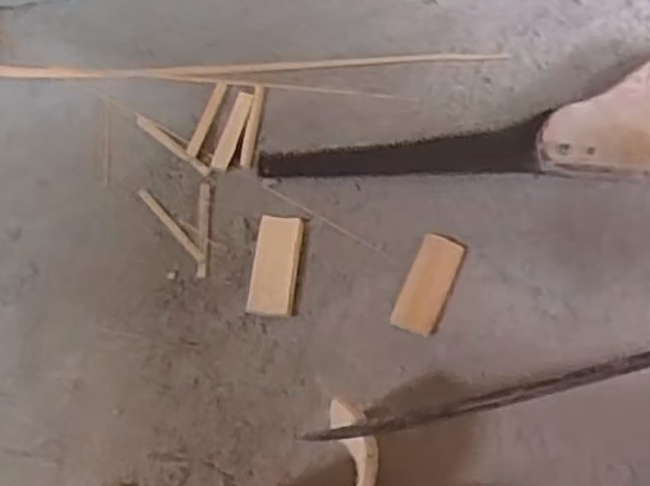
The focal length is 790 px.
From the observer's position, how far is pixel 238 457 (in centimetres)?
42.7

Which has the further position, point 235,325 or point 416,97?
point 416,97

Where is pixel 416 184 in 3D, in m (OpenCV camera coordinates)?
(0.059, -0.037, 0.502)

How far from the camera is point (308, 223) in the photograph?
1.609 ft

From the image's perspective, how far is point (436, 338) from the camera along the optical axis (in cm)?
45.7

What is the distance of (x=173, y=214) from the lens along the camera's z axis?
48.9 cm

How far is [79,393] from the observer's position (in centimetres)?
44.0

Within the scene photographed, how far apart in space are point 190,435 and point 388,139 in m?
0.225

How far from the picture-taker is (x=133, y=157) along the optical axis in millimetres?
506

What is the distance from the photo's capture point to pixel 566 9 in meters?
0.570

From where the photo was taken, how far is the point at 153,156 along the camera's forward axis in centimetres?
50.6

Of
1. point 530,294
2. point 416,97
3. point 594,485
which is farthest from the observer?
point 416,97

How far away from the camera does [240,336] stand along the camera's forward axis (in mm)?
457

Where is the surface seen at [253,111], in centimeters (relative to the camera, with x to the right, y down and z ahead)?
(-4.7, -8.7, 52.2)

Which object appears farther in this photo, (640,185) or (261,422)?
(640,185)

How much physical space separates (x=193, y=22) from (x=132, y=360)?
24.4 cm

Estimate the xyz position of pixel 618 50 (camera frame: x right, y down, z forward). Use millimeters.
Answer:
(208, -136, 556)

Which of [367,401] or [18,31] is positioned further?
[18,31]

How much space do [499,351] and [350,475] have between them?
0.114m

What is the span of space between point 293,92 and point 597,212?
0.213 m

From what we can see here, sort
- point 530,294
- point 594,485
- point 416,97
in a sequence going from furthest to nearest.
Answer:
point 416,97 > point 530,294 > point 594,485

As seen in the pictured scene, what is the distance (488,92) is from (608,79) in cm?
8.6

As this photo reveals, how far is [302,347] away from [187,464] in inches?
3.58
